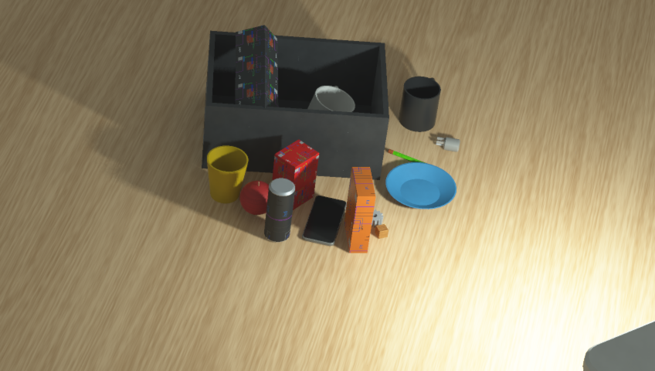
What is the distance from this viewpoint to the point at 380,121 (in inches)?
160.36

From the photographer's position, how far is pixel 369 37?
4.561 metres

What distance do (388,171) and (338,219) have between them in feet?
0.678

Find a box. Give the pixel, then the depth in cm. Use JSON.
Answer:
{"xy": [359, 209], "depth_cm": 391.8}

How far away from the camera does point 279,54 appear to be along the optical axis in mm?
4266

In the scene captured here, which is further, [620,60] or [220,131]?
[620,60]

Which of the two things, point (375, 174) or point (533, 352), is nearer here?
point (533, 352)

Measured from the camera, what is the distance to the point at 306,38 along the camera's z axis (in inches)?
167.27

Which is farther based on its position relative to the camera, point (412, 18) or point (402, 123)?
point (412, 18)

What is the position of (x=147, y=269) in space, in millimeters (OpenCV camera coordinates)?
(-359, 167, 3901)

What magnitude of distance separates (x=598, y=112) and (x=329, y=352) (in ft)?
3.339

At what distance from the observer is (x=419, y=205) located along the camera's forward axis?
4.121 metres

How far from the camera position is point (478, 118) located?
4.371 m

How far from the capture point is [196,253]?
12.955 feet

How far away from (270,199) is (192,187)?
0.241 metres

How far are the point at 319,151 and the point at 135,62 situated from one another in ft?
1.773

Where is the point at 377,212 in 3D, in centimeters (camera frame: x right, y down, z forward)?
(10.3, 5.7, 407.1)

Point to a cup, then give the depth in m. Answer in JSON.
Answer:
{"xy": [226, 172], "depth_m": 4.001}

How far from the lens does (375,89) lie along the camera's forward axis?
14.105 ft
